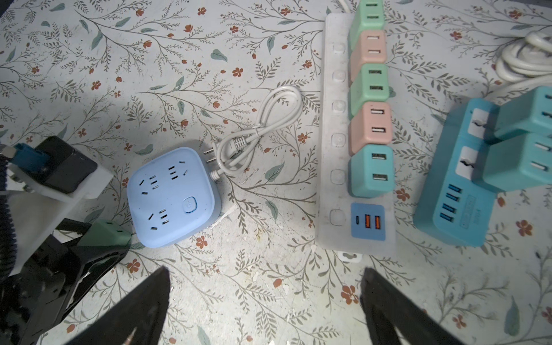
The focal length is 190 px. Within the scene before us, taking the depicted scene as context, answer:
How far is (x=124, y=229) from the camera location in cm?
25.4

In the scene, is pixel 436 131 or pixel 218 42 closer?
pixel 436 131

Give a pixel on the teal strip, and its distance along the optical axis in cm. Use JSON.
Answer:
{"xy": [453, 205], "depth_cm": 20.0}

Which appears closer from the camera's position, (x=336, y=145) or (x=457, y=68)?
(x=336, y=145)

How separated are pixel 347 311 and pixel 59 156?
30.2 cm

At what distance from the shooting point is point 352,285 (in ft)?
0.707

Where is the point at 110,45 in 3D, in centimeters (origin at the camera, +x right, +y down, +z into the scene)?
(-27.1, -20.0, 33.8)

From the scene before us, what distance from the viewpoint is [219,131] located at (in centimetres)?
27.9

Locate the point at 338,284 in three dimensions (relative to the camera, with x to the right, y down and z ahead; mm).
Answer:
(82, 122, 217)

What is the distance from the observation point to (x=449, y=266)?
21.2 cm

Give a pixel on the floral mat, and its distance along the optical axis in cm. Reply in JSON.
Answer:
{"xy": [239, 284], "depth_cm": 22.5}

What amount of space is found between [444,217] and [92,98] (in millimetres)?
500

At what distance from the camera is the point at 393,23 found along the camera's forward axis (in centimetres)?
30.1

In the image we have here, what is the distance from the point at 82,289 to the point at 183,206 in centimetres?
12.1

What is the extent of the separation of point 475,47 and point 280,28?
0.285 m

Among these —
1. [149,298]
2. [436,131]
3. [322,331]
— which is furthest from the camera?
[436,131]

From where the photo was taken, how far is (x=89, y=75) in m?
0.324

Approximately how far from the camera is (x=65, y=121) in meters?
0.304

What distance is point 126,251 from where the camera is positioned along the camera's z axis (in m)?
0.241

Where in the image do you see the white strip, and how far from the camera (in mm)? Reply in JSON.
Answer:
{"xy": [337, 134], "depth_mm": 229}
